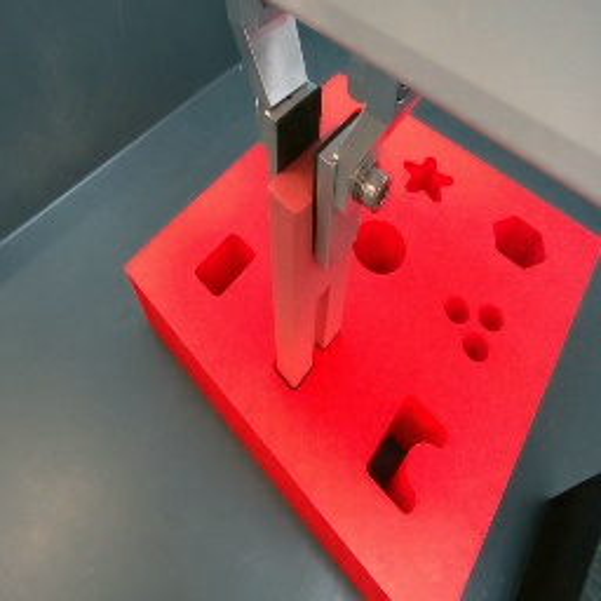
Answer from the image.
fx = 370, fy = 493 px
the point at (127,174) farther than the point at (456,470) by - 6 in.
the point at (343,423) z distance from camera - 7 in.
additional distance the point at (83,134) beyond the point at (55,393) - 3 in.
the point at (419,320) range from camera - 9 in.
